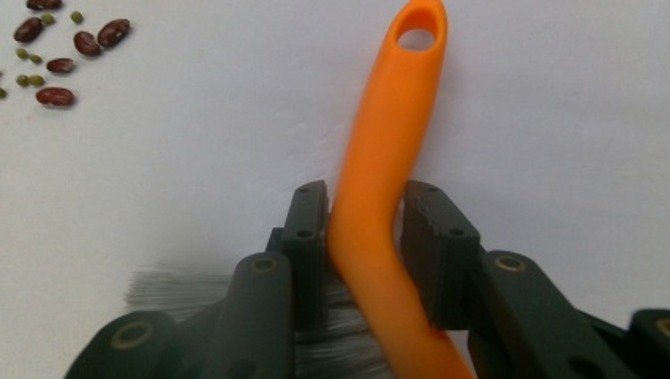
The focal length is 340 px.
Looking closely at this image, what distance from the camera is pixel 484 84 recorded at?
0.136 meters

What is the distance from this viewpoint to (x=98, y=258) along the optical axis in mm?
112

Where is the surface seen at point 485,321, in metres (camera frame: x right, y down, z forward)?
(0.029, 0.025, 0.064)

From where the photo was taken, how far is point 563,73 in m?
0.136

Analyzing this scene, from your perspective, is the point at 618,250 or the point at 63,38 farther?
the point at 63,38

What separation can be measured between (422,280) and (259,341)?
0.043 meters

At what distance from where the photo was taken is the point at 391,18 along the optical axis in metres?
0.153

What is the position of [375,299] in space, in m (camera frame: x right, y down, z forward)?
(0.010, 0.026, 0.080)

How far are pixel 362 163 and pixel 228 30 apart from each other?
0.345 ft

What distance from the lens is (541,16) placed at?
0.150 meters

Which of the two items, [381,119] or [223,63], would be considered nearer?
[381,119]

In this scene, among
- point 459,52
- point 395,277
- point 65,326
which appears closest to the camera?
point 395,277

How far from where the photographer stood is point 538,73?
0.137 metres

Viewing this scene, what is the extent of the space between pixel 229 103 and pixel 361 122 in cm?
6.5

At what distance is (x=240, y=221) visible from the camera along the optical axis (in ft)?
0.379

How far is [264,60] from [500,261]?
4.74 inches

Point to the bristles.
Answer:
(169, 288)

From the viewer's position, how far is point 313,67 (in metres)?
0.143
